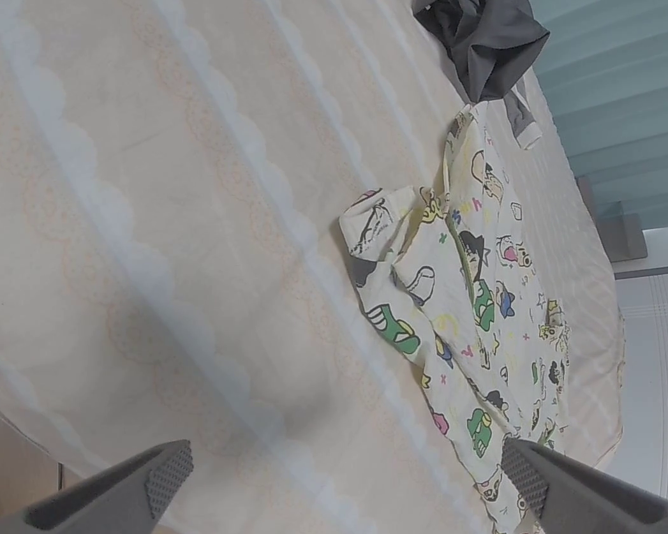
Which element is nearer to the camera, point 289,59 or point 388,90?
point 289,59

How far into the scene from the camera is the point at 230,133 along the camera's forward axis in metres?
0.154

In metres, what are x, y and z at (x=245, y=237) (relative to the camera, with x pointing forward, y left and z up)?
(0.153, 0.042, 0.014)

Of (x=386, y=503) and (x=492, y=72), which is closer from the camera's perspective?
(x=386, y=503)

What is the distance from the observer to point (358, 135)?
22.3 cm

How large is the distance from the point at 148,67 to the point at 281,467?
7.98 inches

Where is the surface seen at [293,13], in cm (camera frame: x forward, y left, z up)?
(19.8, 2.9, 17.7)

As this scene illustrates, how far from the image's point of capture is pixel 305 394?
0.534 ft

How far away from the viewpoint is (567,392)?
0.514m

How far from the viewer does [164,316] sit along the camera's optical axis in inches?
4.90

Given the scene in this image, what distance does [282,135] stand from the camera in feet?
0.583

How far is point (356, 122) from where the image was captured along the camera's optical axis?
224 millimetres

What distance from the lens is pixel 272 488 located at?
0.145 m

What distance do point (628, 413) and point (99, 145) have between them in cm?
130.6

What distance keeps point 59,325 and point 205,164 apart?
91mm

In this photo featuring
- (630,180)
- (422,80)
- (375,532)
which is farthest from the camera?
(630,180)

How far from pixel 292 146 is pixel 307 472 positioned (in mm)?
179

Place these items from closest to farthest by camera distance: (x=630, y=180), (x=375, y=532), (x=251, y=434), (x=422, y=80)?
(x=251, y=434)
(x=375, y=532)
(x=422, y=80)
(x=630, y=180)

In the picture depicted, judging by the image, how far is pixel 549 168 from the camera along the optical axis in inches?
29.17

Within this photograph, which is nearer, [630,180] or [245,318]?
[245,318]

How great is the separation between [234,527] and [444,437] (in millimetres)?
179

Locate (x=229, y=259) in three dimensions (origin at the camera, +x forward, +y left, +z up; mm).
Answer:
(146, 47, 4)

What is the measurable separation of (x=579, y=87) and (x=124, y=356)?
170.1cm
